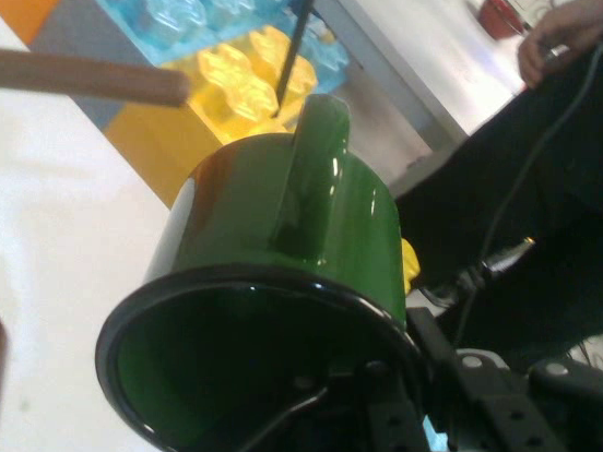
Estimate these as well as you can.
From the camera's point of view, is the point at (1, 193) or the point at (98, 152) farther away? My answer is the point at (98, 152).
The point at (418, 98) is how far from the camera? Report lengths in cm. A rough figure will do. 117cm from the camera.
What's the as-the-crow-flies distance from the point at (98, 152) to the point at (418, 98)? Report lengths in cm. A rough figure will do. It's about 75cm.
